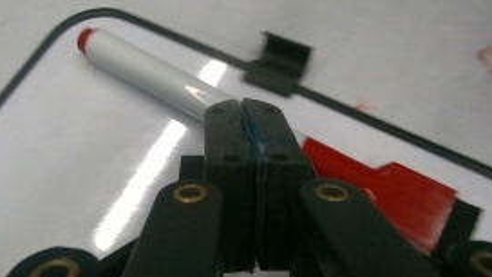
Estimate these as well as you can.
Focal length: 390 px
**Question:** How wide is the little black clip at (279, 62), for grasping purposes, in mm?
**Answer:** 15 mm

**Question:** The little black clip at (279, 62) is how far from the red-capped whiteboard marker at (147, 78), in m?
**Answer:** 0.041 m

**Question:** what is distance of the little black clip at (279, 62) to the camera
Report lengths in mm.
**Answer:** 123 mm

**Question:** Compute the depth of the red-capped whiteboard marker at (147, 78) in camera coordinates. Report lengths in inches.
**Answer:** 4.7 in

